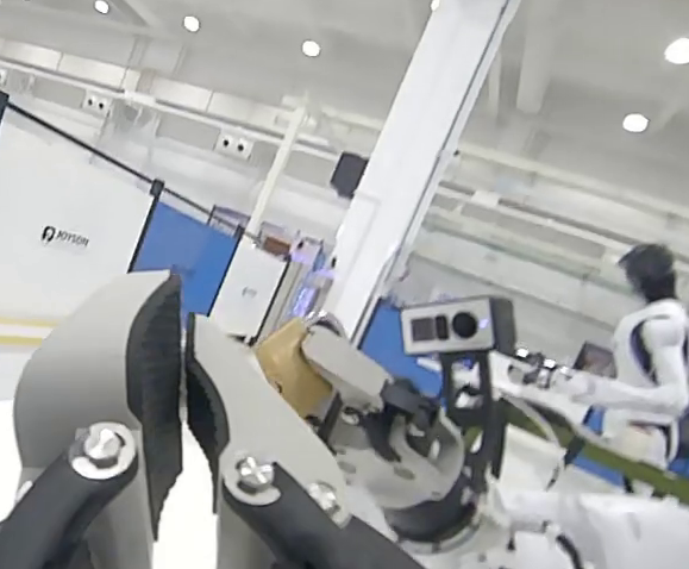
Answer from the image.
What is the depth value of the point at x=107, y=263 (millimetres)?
Roughly 3456 mm.
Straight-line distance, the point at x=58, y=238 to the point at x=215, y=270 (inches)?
Roughly 77 in.
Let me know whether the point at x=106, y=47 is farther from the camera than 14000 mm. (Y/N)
N.
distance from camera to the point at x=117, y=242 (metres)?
Roughly 3.47 m.
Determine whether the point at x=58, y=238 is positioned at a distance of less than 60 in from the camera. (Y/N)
N.
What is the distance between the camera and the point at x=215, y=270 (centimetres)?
Roughly 485 cm.
